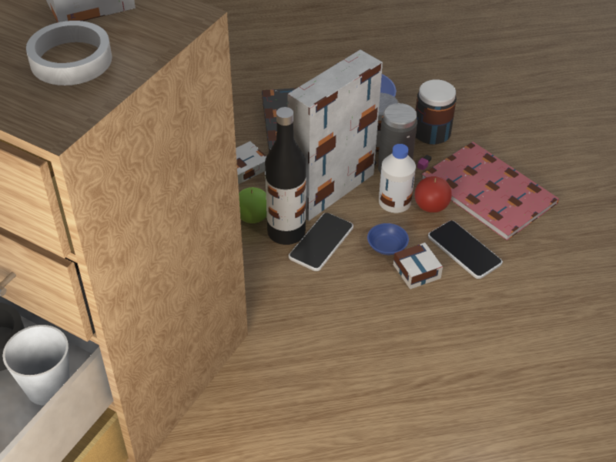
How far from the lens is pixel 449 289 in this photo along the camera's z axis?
172.8 cm

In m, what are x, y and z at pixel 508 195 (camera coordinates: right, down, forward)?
(0.411, -0.072, 1.883)

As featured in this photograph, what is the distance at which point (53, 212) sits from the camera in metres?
1.038

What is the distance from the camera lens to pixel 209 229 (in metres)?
1.355

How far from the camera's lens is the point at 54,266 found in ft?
3.670

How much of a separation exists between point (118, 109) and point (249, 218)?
30.89 inches

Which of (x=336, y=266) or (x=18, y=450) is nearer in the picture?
(x=18, y=450)

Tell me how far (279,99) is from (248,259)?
1.547 feet

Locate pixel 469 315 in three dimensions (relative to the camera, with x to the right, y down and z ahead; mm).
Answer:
(296, 155, 1685)

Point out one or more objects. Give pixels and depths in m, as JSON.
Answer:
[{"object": "bottle", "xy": [396, 180], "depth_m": 1.802}]

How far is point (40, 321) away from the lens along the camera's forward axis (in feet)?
4.661

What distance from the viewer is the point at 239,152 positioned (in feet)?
6.388

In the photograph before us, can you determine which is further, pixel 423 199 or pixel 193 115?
pixel 423 199

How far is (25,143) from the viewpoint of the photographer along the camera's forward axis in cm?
99.3

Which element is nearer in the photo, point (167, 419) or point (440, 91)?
point (167, 419)

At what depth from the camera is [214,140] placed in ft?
4.146

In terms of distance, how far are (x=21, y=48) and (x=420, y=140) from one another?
1.082 metres

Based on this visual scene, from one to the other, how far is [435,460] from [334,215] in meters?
0.565
